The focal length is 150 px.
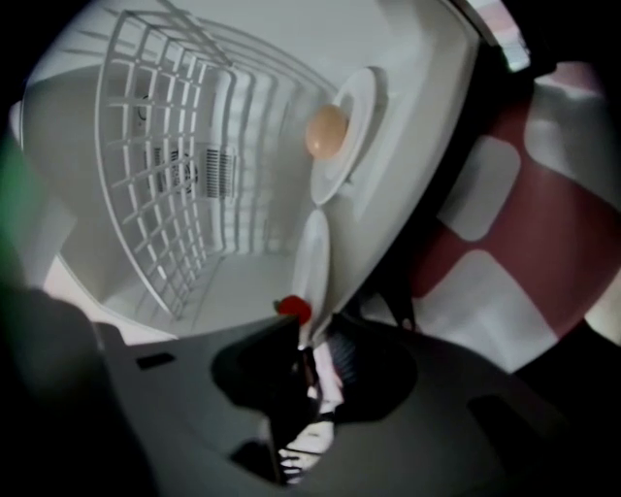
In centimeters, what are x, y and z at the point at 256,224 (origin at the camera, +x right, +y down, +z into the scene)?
(-11.8, -4.4, 29.4)

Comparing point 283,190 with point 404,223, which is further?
point 283,190

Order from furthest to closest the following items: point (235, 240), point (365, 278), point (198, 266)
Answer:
point (235, 240) > point (198, 266) > point (365, 278)

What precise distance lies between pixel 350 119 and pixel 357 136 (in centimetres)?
3.8

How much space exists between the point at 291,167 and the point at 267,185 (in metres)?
0.055

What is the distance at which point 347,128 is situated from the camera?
0.118m

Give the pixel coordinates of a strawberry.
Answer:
(294, 309)

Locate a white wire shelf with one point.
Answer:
[165,165]

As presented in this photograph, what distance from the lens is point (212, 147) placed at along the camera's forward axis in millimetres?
189

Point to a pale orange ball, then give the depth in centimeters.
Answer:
[326,130], 12.0 centimeters

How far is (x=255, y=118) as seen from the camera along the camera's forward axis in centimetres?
17.6

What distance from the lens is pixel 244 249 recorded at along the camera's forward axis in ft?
1.065

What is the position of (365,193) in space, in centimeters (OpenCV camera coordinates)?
(4.0, -3.9, 10.4)

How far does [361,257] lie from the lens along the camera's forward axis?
0.356 ft

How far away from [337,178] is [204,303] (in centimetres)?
27.9

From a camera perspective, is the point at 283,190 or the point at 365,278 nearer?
the point at 365,278

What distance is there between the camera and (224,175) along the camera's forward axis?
0.223 meters

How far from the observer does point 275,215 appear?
29.0 centimetres

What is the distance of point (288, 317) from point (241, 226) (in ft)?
0.831

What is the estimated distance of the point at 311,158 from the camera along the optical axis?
0.231 m
